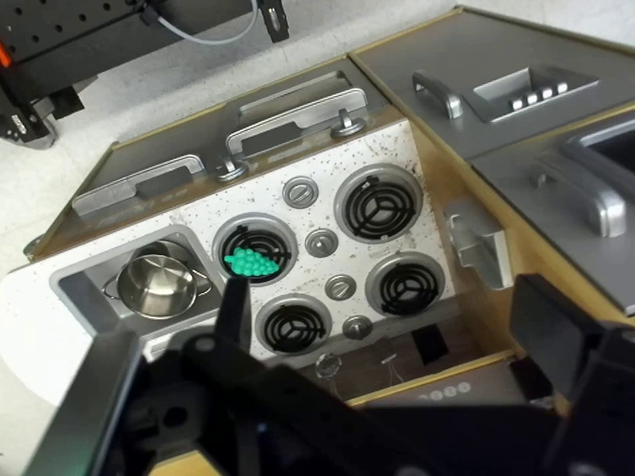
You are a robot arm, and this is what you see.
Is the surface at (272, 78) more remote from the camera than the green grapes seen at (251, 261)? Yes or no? Yes
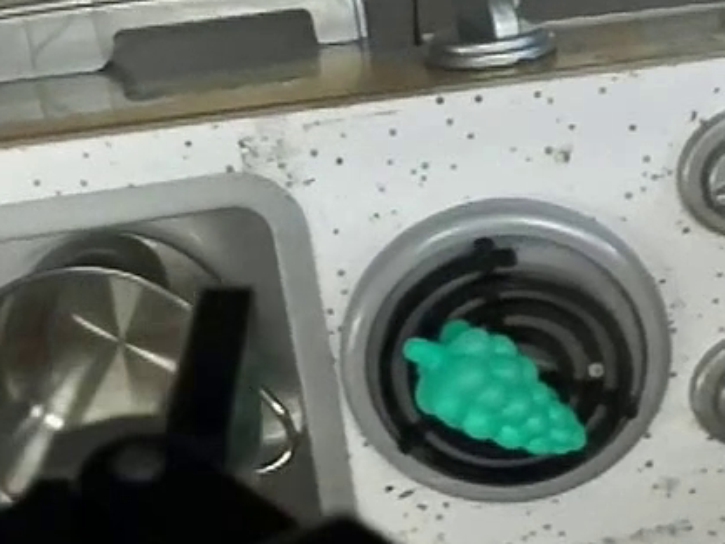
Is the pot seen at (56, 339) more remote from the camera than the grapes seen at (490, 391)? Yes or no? Yes
